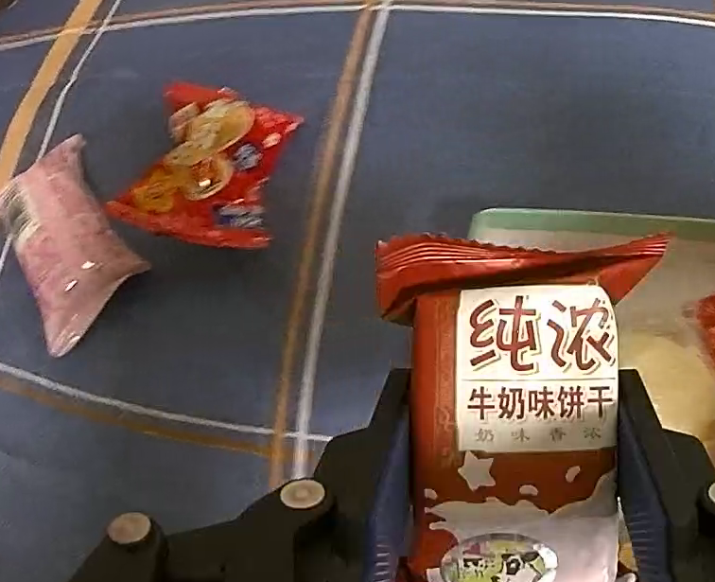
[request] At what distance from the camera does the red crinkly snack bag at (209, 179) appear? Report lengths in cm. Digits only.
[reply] 23.4
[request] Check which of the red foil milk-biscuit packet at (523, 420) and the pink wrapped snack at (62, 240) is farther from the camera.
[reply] pink wrapped snack
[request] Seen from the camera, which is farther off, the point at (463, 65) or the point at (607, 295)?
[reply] point at (463, 65)
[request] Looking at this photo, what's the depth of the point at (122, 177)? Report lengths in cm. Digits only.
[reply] 28.7
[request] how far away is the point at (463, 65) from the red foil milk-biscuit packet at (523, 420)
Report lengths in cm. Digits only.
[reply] 21.8
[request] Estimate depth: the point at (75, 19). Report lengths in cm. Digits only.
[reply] 35.9
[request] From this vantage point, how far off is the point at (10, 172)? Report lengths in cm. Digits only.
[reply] 31.3
